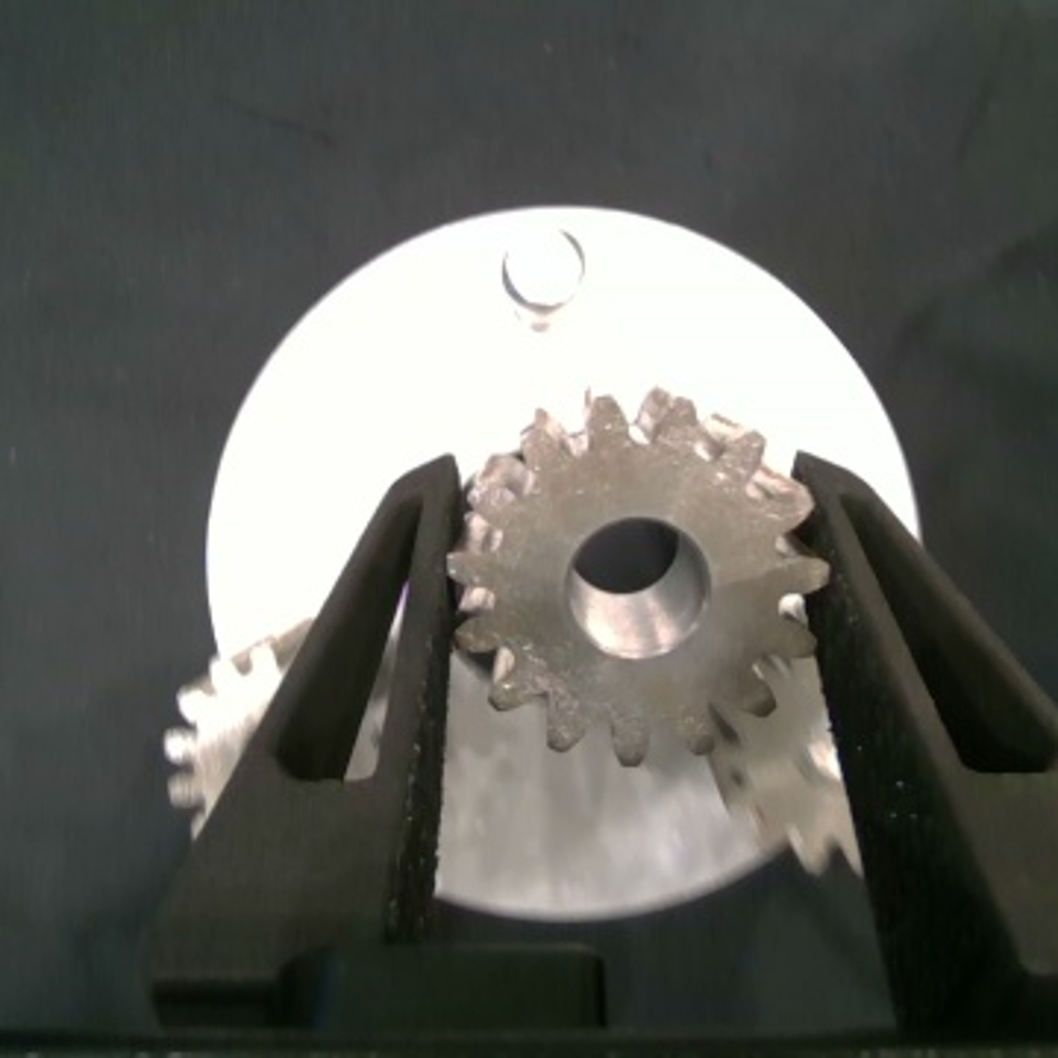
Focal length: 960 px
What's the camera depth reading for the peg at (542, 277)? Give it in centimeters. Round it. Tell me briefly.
Maybe 15 centimetres.
